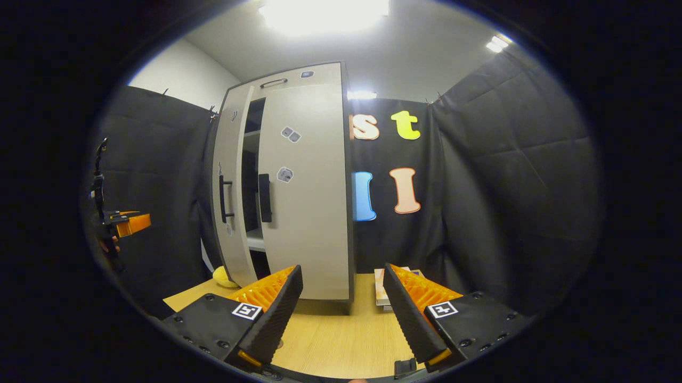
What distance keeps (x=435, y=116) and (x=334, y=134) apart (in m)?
1.047

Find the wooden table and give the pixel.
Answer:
[330,340]

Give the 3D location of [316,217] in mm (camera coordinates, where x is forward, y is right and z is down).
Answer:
(472, -70, 71)

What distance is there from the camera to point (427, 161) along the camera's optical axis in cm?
102.6

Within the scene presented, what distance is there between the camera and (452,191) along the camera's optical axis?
91.6 cm

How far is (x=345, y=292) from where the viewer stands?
0.496 m

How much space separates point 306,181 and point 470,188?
2.890 ft

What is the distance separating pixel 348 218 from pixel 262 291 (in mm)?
393

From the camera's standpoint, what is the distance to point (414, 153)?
1022 mm

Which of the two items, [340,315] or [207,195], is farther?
[207,195]

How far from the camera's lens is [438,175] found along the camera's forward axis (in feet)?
3.292

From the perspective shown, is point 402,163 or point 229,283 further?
point 402,163

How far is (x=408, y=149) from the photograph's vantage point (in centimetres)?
102.4

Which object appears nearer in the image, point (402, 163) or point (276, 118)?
point (276, 118)

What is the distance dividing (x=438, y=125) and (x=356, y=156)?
2.316ft

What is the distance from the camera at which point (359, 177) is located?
3.020 feet

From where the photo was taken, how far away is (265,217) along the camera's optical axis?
0.451m

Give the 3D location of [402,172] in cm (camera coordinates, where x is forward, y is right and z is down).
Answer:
(100.4, 38.0, -16.4)
